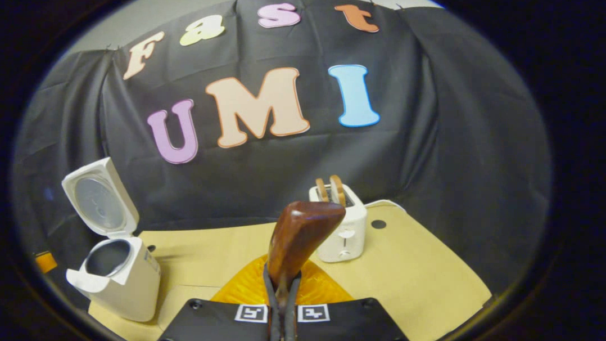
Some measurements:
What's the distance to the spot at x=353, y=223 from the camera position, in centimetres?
38.4 cm.
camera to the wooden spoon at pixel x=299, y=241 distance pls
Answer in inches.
3.1 in.
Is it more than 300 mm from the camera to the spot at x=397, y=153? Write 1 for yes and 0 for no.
1
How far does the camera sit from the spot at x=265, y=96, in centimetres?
62.7 cm.
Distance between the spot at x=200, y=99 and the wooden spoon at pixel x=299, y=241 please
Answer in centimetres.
74.6 cm.
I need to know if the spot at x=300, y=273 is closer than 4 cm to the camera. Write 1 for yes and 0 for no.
0
